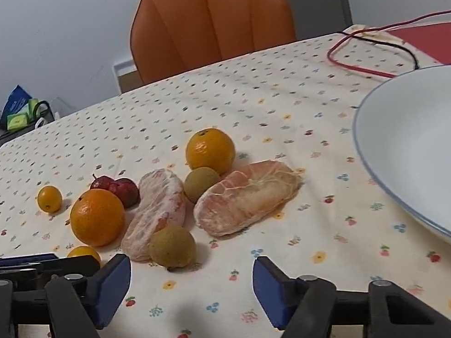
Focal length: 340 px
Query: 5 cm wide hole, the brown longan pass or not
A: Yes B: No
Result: A
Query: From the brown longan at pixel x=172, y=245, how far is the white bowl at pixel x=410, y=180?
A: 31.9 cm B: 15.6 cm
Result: B
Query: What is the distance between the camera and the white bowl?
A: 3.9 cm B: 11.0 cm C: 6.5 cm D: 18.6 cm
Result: D
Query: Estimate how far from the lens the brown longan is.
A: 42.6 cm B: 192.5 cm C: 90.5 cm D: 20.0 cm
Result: D
